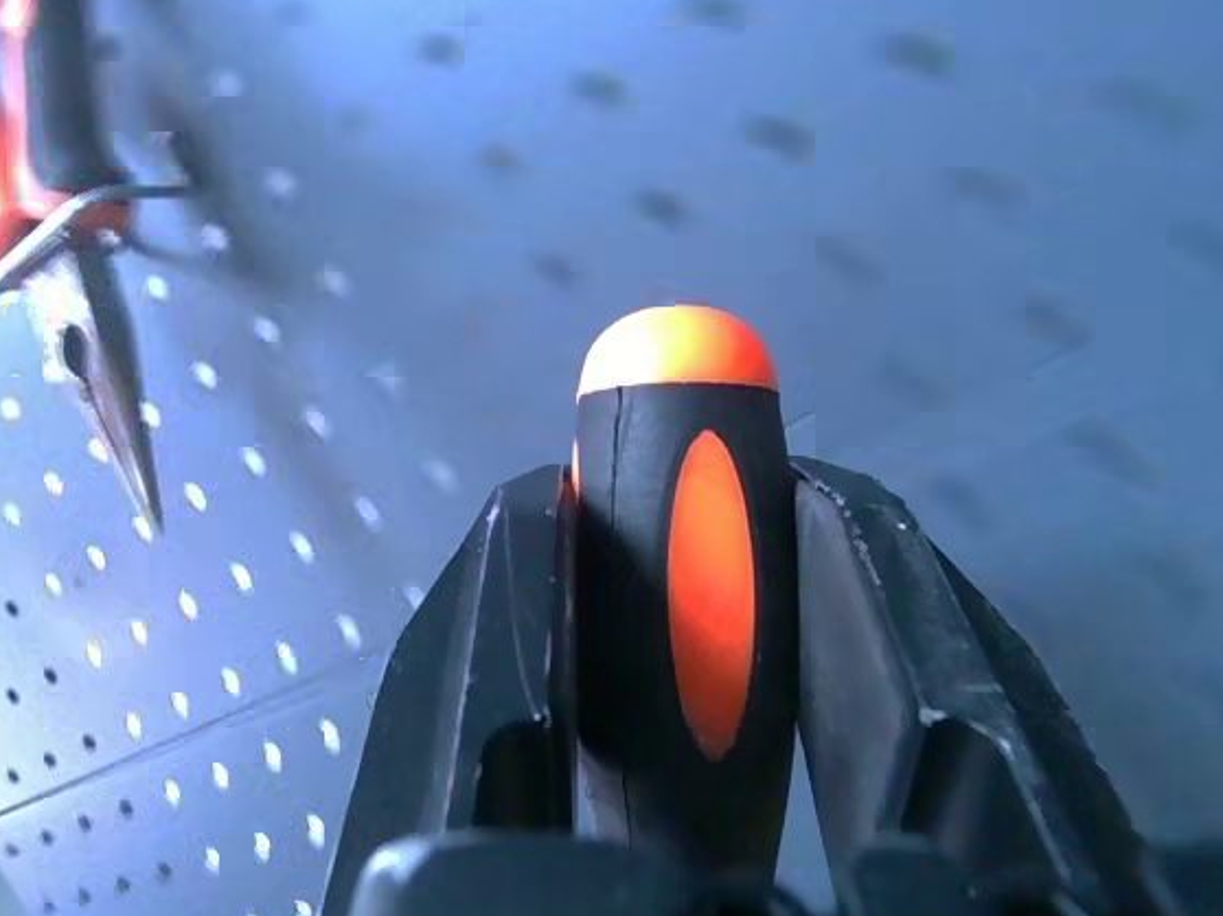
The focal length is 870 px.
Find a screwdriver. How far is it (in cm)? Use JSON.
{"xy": [678, 542], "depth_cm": 8.1}
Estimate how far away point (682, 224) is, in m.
0.148
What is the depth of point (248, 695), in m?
0.218
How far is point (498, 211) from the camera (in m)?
0.160
